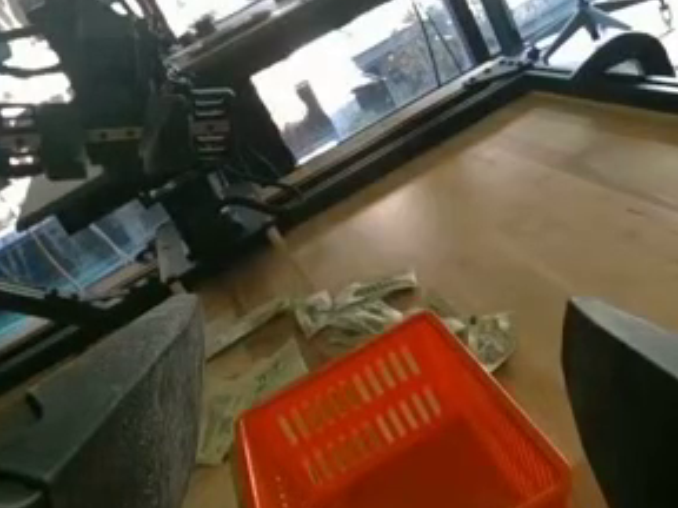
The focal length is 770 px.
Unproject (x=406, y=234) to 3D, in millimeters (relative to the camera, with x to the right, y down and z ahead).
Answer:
(53, -17, 613)

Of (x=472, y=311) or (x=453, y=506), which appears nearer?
(x=453, y=506)

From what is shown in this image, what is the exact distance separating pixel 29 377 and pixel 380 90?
2.339m

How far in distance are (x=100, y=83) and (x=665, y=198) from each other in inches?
16.30

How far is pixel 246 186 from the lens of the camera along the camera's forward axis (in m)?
0.812

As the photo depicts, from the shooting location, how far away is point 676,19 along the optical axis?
2984 mm

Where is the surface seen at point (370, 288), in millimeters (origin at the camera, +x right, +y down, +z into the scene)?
(22, 24, 556)

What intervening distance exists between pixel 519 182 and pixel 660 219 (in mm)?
150

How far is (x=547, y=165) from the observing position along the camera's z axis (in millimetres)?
604

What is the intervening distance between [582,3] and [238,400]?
294.2 centimetres

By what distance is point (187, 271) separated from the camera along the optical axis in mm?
740

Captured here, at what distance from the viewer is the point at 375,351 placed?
0.394m

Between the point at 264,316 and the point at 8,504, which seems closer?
the point at 8,504

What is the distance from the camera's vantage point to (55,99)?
57.6 centimetres

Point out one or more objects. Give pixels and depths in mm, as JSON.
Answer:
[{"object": "bin", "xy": [406, 471], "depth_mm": 377}]

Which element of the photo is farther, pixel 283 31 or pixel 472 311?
pixel 283 31

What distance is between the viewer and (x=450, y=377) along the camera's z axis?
0.378 m

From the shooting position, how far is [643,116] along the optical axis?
604 mm
